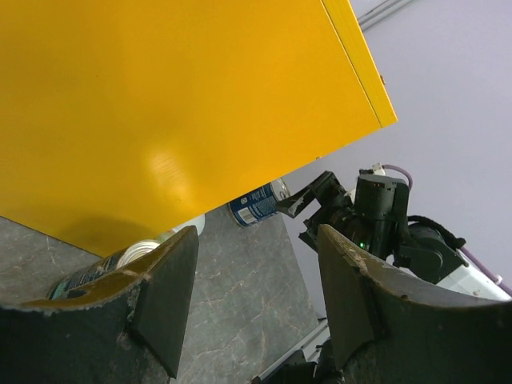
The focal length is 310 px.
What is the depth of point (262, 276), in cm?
66.6
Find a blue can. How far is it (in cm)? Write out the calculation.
Pixel: (253, 207)
Edges: (234, 216), (288, 190)
Span in the image = √((288 − 234)² + (216 − 190)²) = 60 px
Physical span ≈ 12.9 cm
Distance from the camera = focal length × physical span / span in the image = 310 × 12.9 / 60 = 66.7 cm
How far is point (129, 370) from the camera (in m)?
0.071
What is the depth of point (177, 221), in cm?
31.5
